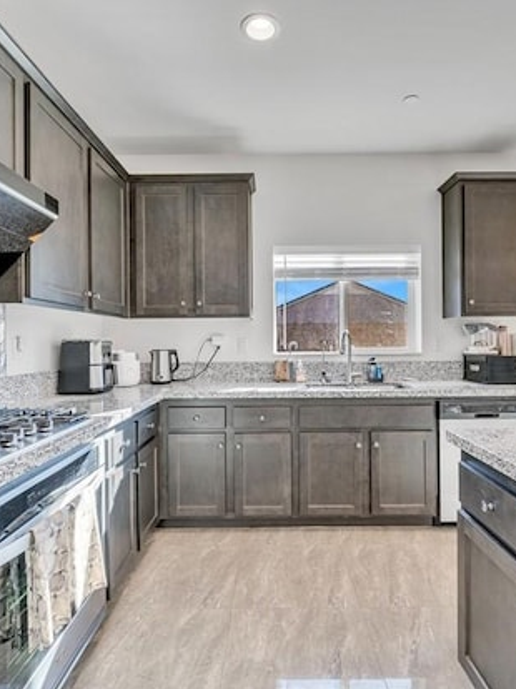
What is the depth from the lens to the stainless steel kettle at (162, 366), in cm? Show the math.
Edge pixels: (164, 348), (164, 384)
Actual size parallel to the image plane ≈ 25.7 cm
Size in the image = 384 − 348 = 36 px
Focal length ≈ 460 px
Distance = focal length × actual size ÷ size in the image = 460 × 25.7 ÷ 36 = 328.4 cm
